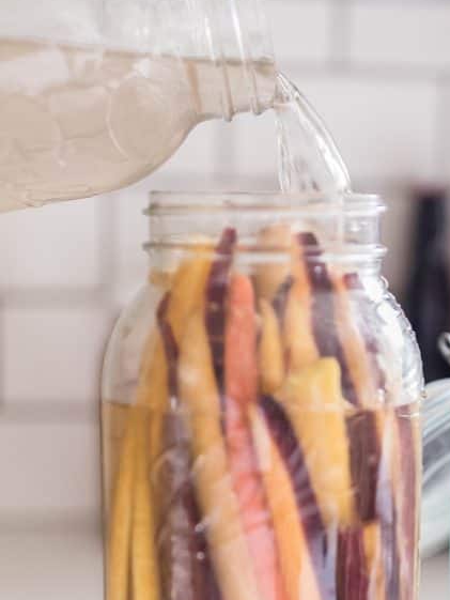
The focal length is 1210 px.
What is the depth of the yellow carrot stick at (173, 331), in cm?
42.5
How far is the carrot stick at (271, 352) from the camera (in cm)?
41.7
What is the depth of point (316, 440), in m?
0.421
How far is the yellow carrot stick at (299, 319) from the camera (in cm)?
42.1
